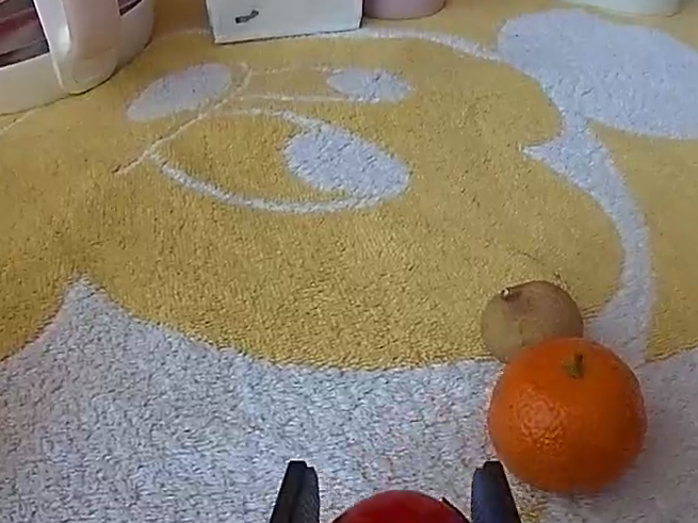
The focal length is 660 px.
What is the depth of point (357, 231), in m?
0.237
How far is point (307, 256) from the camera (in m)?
0.228
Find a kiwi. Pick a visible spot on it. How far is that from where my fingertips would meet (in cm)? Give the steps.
Where the fingertips would meet: at (388, 489), depth ≈ 13.1 cm
Kiwi: at (535, 310), depth ≈ 17.9 cm
Forward = object depth − fingertip depth = 17.9 − 13.1 = 4.8 cm
Right of the fingertips ≈ 4.1 cm
Down from the fingertips ≈ -3.7 cm
Distance = √(forward² + right² + down²) = √(4.8² + 4.1² + (-3.7)²) = 7.3 cm
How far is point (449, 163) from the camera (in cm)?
26.5
